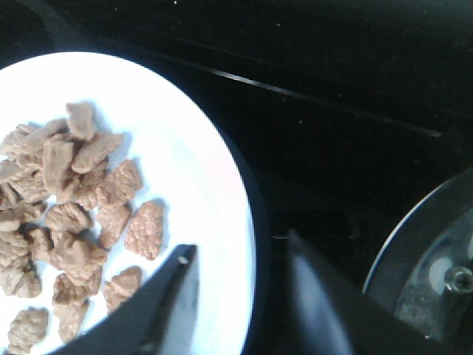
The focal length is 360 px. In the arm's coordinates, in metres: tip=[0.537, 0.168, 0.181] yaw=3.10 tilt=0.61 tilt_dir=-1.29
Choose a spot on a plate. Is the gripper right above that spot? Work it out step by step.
Plate: at (214, 177)
Where the gripper would land: (253, 266)
Gap right in the image ≈ -0.014 m
Gap up in the image ≈ 0.033 m
Image right, in the arm's axes = (cos(yaw), sin(yaw)) = (cos(3.10), sin(3.10)) = (-0.999, 0.042)
Image up, in the arm's axes = (-sin(yaw), cos(yaw)) = (-0.042, -0.999)
Move = gap right × image right + gap up × image up = -0.014 × (-0.999, 0.042) + 0.033 × (-0.042, -0.999) = (0.013, -0.034) m
New position = tip + move = (0.537, 0.168) + (0.013, -0.034) = (0.550, 0.134) m
Length of the move = √(0.013² + (-0.034)²) = 0.036 m
Lined up (within 0.02 m)? 0.036 ≥ 0.02, so no
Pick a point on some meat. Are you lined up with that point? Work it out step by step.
Meat: at (66, 215)
Where the gripper would land: (253, 266)
Gap right in the image ≈ -0.095 m
Gap up in the image ≈ 0.024 m
Image right, in the arm's axes = (cos(yaw), sin(yaw)) = (cos(3.10), sin(3.10)) = (-0.999, 0.042)
Image up, in the arm's axes = (-sin(yaw), cos(yaw)) = (-0.042, -0.999)
Move = gap right × image right + gap up × image up = -0.095 × (-0.999, 0.042) + 0.024 × (-0.042, -0.999) = (0.094, -0.028) m
New position = tip + move = (0.537, 0.168) + (0.094, -0.028) = (0.631, 0.140) m
Length of the move = √(0.094² + (-0.028)²) = 0.098 m
Lined up (within 0.02 m)? 0.098 ≥ 0.02, so no
